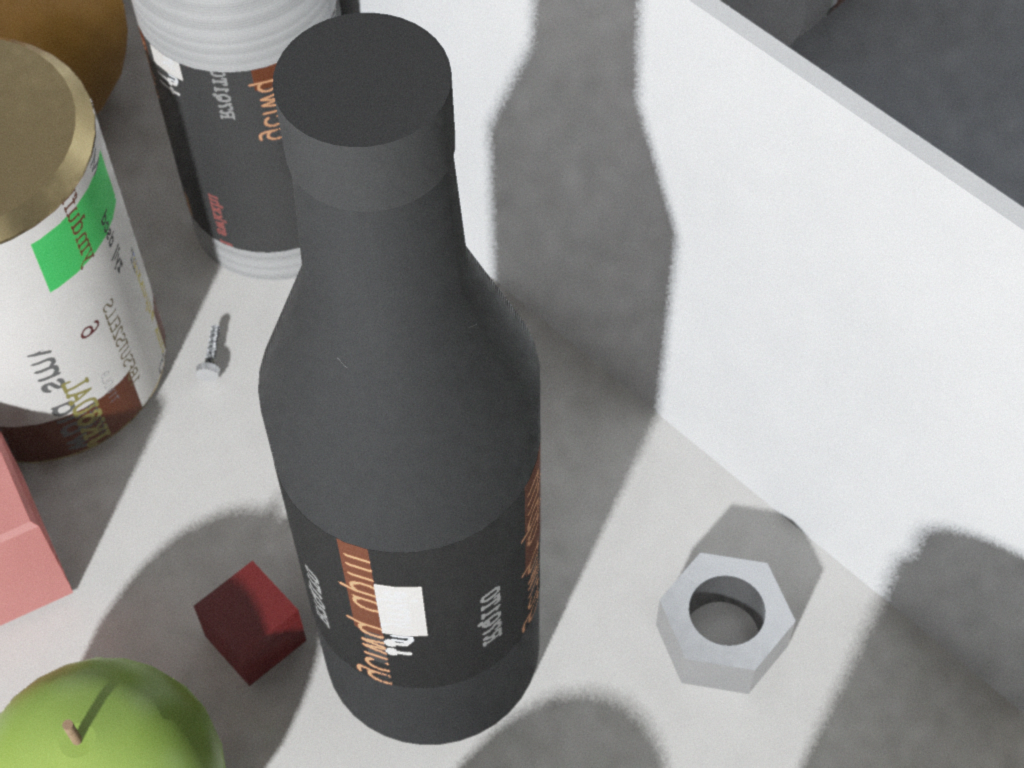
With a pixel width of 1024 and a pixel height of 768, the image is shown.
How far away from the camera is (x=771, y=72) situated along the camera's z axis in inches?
14.86

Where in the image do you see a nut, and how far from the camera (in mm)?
[739, 591], 483 mm

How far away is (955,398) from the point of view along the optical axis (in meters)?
0.403

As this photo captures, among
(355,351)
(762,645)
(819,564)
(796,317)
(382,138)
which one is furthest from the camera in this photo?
(819,564)

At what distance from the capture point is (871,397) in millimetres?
430

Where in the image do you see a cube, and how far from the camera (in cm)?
(250, 623), 46.8 cm

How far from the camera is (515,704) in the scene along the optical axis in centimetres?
47.5

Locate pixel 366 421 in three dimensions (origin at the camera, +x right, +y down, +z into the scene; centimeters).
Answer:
(-2.9, 0.7, 34.1)

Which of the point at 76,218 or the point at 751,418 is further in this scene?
the point at 751,418

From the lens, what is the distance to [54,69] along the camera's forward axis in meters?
0.455

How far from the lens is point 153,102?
1.949 feet

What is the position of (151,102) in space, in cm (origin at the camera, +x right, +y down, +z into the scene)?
(-12.3, -9.6, 59.4)

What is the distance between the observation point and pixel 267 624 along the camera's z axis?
46.8cm

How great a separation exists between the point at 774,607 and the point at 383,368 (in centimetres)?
18.1

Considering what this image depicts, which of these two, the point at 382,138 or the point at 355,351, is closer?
the point at 382,138

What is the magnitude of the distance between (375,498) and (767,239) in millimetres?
126

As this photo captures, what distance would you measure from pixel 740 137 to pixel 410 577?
12.6 centimetres

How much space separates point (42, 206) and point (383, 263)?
15.7 cm

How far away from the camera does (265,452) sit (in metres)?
0.520
